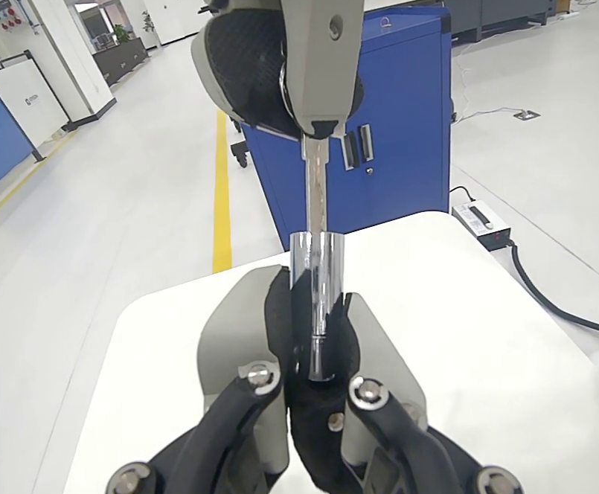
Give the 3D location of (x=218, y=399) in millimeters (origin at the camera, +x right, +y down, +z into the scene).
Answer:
(-19, 36, 81)

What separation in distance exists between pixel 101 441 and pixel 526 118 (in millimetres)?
2767

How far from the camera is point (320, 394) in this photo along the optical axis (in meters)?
0.109

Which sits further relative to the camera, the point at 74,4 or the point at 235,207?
the point at 74,4

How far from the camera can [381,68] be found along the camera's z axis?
3.397ft

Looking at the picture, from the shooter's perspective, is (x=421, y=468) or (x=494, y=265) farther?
(x=494, y=265)

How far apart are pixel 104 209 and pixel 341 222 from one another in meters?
2.248

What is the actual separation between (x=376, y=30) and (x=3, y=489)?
185.1cm

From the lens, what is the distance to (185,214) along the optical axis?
2355 millimetres

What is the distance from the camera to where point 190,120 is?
13.854 ft

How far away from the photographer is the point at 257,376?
8.4cm

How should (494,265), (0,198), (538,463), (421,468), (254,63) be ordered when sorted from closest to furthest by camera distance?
(421,468) < (254,63) < (538,463) < (494,265) < (0,198)

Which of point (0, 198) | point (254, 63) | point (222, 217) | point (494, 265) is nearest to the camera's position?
point (254, 63)

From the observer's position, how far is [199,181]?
2.739 m

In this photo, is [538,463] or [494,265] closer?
[538,463]

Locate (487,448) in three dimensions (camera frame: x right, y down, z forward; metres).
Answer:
(0.173, 0.184, 0.293)

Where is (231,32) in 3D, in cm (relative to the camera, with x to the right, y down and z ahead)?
(-2.2, -6.9, 12.4)

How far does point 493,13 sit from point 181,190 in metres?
3.866

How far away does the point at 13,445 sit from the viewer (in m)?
1.202

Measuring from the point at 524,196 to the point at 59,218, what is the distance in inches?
127.75

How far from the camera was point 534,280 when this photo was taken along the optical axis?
4.036 ft

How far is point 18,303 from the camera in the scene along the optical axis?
2.024m

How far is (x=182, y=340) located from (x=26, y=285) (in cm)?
223.7
